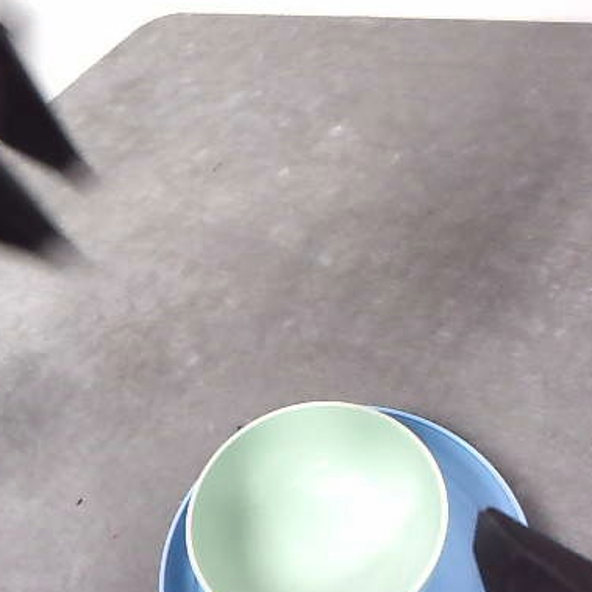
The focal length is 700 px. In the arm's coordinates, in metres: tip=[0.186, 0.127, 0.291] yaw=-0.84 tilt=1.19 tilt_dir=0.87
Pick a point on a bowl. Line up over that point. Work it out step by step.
Bowl: at (314, 517)
Spot straight below the gripper: below the picture
Offset right in the picture ≈ -0.028 m
Offset up in the picture ≈ 0.163 m
Picture right, in the arm's axes = (cos(yaw), sin(yaw)) = (cos(-0.84), sin(-0.84)) = (0.667, -0.745)
Picture up, in the arm's axes = (-sin(yaw), cos(yaw)) = (0.745, 0.667)
Move = offset right * picture right + offset up * picture up = -0.028 * (0.667, -0.745) + 0.163 * (0.745, 0.667) = (0.103, 0.130) m
Target = tip + move = (0.186, 0.127) + (0.103, 0.130) = (0.289, 0.257) m
Distance to move = sqrt(0.103^2 + 0.130^2) = 0.166 m
Lined up already (within 0.02 m)? 0.166 >= 0.02, so no
